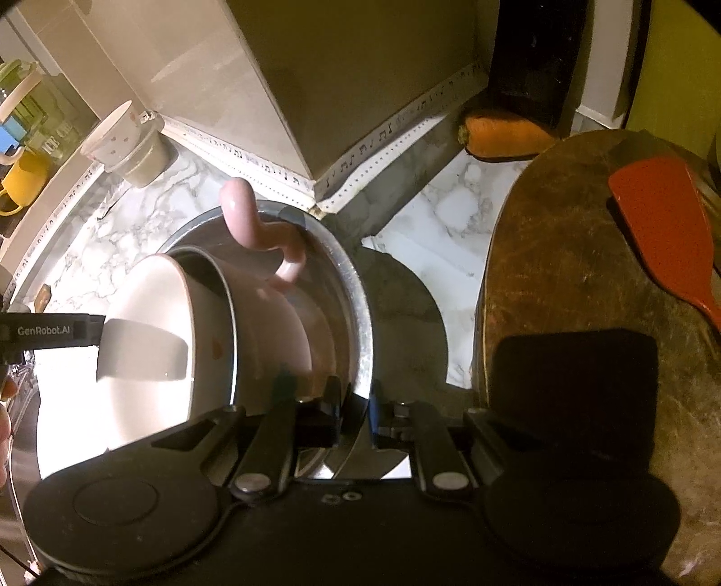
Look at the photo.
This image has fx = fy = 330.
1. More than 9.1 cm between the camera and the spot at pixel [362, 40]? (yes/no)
Yes.
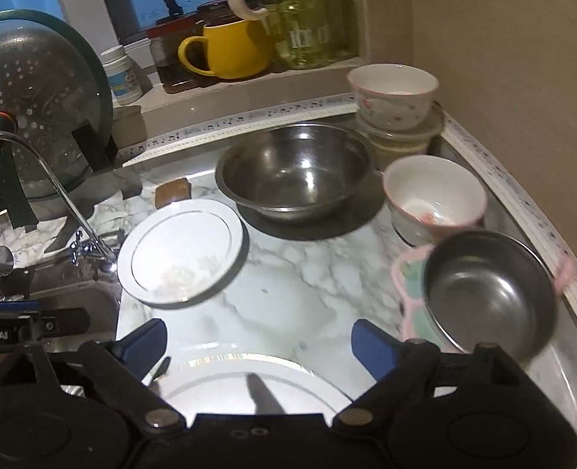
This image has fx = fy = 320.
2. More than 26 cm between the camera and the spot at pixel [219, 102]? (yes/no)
Yes.
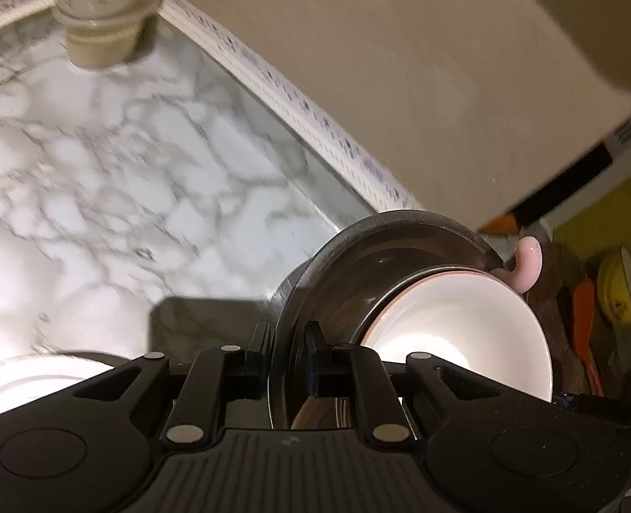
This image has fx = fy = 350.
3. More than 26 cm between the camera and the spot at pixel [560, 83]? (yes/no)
No.
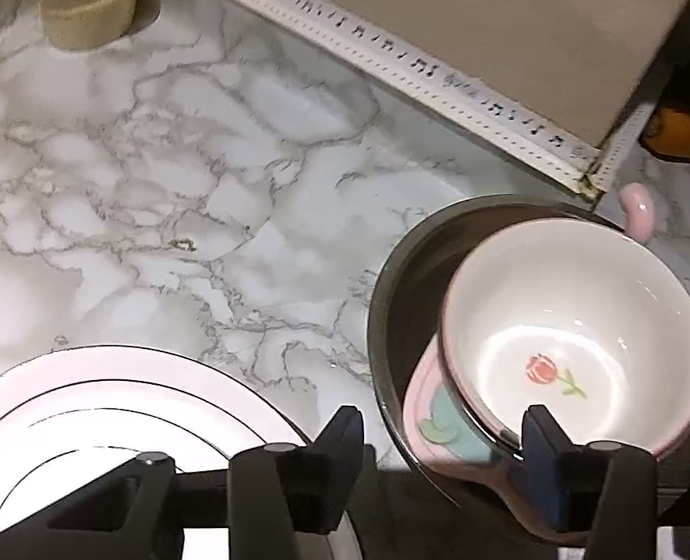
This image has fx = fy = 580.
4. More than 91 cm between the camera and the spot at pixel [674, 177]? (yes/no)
No.
